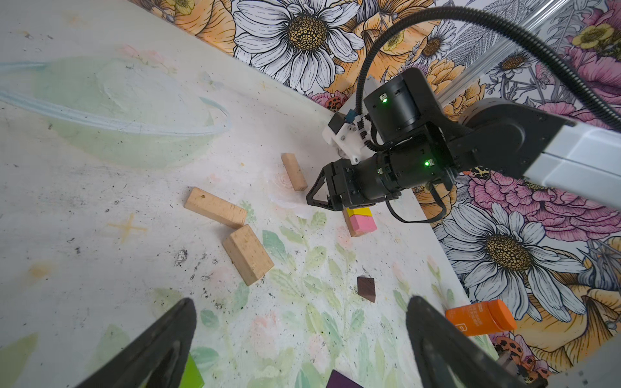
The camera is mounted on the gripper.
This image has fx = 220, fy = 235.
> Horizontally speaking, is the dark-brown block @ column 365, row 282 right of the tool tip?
yep
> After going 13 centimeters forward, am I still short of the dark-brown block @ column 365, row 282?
yep
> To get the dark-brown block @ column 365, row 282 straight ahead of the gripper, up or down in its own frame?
down
